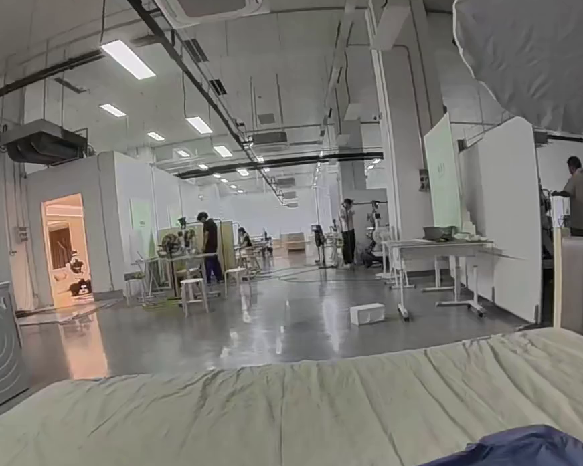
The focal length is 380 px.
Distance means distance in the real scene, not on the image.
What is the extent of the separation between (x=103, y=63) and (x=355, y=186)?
5.383 m

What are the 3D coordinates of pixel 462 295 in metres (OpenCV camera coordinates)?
(2.031, 0.681, 4.184)

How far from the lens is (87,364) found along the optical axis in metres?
3.049

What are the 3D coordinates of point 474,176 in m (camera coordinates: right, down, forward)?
(2.007, -0.693, 3.936)

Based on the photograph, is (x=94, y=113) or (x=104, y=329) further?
(x=94, y=113)

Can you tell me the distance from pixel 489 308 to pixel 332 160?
195.37 inches

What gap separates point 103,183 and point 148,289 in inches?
91.52

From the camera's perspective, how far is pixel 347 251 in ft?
24.307

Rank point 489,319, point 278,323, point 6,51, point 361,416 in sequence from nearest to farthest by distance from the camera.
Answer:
point 361,416 → point 489,319 → point 278,323 → point 6,51

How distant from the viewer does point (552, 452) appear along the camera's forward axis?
47.6 centimetres

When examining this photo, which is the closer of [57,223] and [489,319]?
[489,319]

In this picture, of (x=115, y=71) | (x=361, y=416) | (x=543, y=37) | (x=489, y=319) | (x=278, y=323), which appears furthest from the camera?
(x=115, y=71)

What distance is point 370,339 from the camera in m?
2.987

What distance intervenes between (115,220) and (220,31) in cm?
403.1

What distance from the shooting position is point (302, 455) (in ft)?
2.080

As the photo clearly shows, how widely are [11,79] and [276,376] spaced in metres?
7.553

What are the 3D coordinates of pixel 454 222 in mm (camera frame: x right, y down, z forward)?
(1829, -176, 4098)

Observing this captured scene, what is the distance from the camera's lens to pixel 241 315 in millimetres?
4458

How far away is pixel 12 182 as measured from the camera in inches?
246.35

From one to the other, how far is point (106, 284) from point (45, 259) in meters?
1.401

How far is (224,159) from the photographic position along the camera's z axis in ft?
26.385

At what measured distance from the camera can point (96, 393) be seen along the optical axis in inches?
41.14

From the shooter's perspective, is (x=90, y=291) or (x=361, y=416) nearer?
(x=361, y=416)
